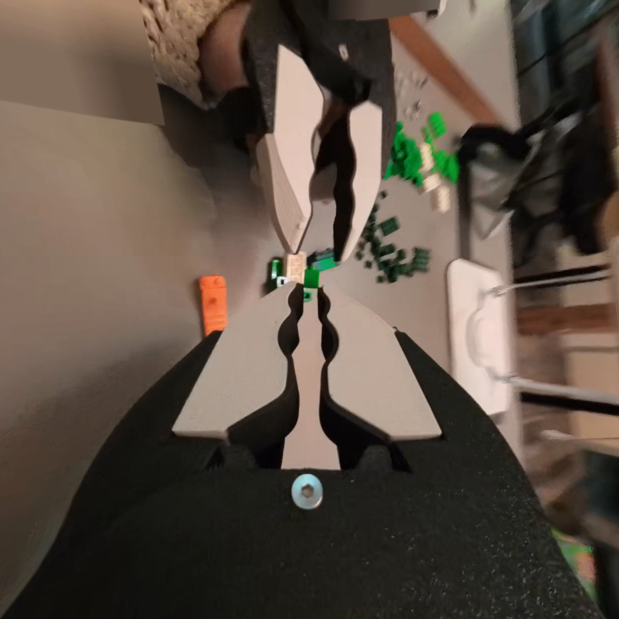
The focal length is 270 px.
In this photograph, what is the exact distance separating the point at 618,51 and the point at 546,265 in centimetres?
254.0

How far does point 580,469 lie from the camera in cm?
271.3

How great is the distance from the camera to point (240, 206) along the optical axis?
0.702 ft

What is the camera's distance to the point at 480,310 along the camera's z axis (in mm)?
408

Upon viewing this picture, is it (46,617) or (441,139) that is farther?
(441,139)

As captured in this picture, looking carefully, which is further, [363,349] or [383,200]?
[383,200]

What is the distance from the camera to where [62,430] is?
0.143 metres

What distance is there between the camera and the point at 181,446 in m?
0.061

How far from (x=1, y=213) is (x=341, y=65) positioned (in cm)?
19.4

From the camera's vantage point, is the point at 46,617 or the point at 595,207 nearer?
the point at 46,617

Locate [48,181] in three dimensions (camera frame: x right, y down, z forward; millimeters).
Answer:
(-147, -73, 150)

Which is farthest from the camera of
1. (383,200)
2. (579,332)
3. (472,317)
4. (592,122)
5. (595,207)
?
(579,332)

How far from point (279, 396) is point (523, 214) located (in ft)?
9.455

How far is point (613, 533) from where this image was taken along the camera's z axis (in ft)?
7.688

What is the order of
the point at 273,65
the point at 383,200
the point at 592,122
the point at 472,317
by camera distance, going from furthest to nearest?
the point at 592,122
the point at 472,317
the point at 383,200
the point at 273,65

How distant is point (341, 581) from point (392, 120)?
8.13 inches

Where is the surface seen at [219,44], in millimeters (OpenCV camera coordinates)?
(-53, -158, 157)

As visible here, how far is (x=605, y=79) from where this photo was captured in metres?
1.214

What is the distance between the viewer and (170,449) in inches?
2.36

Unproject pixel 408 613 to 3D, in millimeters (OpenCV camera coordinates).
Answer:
(14, 42, 38)

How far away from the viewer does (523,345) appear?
7.254 ft

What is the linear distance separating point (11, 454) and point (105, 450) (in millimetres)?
131

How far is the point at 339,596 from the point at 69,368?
6.86 inches
